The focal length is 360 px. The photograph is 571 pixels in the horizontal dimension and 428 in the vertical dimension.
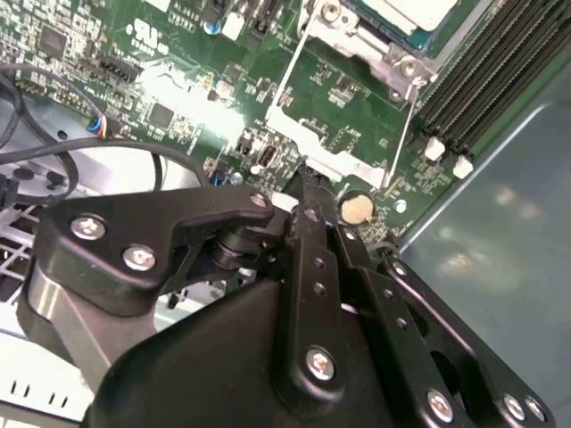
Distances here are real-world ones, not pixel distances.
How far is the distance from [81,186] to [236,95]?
123 millimetres

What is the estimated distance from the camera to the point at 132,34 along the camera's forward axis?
0.548 feet

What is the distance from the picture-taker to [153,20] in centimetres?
16.4

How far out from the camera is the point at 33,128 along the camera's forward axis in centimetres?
18.6

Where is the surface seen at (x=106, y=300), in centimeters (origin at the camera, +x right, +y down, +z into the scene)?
(-3.3, 1.7, 6.6)

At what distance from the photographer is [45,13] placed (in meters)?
0.162

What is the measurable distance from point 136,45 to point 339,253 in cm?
14.0

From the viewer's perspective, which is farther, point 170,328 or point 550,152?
point 550,152

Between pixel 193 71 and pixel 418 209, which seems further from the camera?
pixel 418 209

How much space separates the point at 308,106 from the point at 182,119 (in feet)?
0.220

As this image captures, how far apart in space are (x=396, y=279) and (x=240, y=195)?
0.056 meters

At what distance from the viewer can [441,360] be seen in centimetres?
9.7

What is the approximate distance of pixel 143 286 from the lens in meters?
0.066

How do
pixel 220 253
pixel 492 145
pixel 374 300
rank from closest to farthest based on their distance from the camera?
pixel 374 300
pixel 220 253
pixel 492 145

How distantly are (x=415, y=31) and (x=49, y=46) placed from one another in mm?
174

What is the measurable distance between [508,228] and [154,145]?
0.646 feet

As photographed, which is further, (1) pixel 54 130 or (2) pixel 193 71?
(1) pixel 54 130

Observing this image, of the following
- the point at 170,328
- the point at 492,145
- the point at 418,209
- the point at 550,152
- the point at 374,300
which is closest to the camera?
the point at 170,328

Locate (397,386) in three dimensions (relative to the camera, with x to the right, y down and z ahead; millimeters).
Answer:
(22, 34, 69)

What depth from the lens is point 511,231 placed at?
0.193 metres

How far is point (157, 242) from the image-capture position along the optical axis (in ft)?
0.249

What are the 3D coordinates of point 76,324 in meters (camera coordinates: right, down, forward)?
(-0.039, 0.021, 0.065)

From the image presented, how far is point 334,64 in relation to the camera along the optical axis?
0.572 feet
